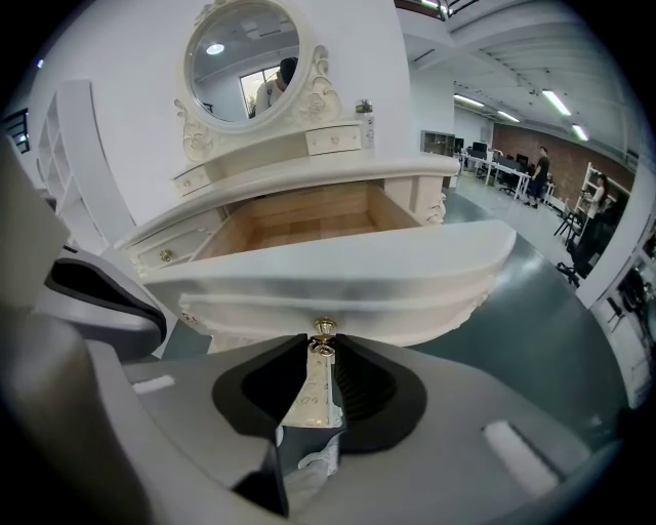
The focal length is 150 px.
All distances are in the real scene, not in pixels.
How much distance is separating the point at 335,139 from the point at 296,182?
0.317m

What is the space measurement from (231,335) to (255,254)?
0.094 metres

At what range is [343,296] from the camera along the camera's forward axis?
110mm

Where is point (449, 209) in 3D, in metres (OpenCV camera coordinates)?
(1.787, -0.773, 1.815)

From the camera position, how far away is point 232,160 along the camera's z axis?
0.476 metres

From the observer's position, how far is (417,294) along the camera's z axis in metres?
0.105

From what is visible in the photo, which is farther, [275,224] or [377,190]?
[275,224]

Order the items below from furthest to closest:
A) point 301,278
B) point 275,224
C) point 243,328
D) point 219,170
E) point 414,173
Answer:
point 219,170
point 275,224
point 414,173
point 243,328
point 301,278

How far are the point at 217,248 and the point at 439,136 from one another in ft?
14.326

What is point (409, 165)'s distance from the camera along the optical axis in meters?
0.216

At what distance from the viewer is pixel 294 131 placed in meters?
0.383

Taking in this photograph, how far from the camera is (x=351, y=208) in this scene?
1.140ft

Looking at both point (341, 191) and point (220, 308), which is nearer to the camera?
point (220, 308)

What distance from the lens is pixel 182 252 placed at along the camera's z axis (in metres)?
0.315

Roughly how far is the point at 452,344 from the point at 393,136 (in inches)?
39.29

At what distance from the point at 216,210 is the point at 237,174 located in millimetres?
305

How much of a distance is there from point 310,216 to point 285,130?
15.94 inches

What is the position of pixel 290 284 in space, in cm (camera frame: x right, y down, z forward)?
(-2.5, 1.5, 11.1)

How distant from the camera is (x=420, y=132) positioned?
7.704 feet

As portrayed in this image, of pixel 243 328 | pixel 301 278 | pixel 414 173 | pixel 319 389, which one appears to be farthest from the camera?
pixel 319 389

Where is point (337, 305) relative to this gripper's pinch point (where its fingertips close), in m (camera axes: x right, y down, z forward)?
(0.016, -0.022, 0.007)

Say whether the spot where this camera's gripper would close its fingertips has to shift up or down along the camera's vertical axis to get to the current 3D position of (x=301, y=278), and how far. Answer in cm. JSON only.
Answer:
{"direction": "up", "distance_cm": 4.2}

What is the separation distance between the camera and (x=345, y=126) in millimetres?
379

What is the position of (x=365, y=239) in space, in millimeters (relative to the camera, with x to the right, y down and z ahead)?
(30, -18, 114)

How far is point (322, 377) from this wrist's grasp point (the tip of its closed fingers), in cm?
26.7

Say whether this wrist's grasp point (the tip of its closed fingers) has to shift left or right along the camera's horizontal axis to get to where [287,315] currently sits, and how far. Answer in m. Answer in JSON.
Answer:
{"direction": "left", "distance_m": 0.025}

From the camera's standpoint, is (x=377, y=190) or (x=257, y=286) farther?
(x=377, y=190)
